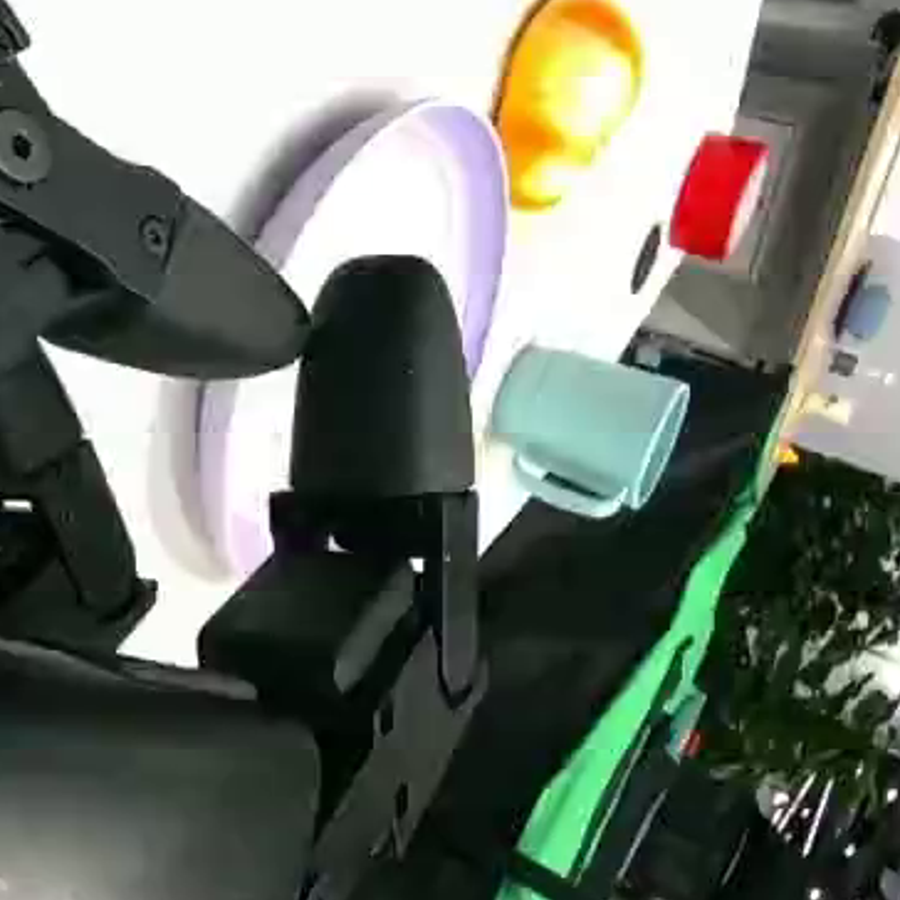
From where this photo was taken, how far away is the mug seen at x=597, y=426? around 53.5 centimeters
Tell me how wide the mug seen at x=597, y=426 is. around 10.7 centimeters
